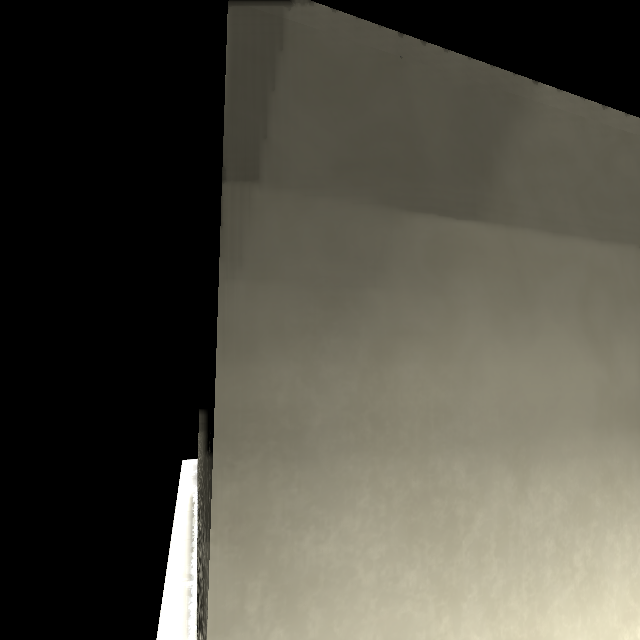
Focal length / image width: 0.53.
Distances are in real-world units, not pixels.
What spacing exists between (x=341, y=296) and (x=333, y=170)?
1.405ft

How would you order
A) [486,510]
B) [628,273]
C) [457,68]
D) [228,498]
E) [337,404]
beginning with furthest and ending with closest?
[628,273], [457,68], [486,510], [337,404], [228,498]

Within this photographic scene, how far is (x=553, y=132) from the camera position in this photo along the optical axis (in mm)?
1553

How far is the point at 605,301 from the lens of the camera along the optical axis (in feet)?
5.12

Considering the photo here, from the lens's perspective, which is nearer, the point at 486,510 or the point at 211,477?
the point at 211,477

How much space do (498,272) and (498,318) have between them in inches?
7.21

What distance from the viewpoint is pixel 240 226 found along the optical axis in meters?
1.04

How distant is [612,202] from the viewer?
1.65 metres

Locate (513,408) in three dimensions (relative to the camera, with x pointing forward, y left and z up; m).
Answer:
(1.327, -0.741, -0.339)

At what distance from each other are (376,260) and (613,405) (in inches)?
50.21

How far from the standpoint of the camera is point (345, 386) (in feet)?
3.63

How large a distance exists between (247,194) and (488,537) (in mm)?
1430

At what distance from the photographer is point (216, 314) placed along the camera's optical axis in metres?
1.06

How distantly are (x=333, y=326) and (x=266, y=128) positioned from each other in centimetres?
66.4

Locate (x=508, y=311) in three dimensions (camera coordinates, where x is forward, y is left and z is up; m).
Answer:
(1.365, -0.742, 0.033)

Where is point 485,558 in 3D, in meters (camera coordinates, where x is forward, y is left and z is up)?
(1.221, -0.583, -0.840)

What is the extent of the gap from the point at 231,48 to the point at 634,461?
2.27 meters

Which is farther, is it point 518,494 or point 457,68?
point 457,68

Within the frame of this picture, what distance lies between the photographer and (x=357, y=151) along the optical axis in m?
1.20

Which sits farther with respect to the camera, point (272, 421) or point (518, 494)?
point (518, 494)

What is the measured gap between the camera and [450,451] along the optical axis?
1215mm

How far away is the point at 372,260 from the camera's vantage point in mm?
1183

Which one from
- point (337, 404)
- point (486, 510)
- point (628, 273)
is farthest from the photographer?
point (628, 273)
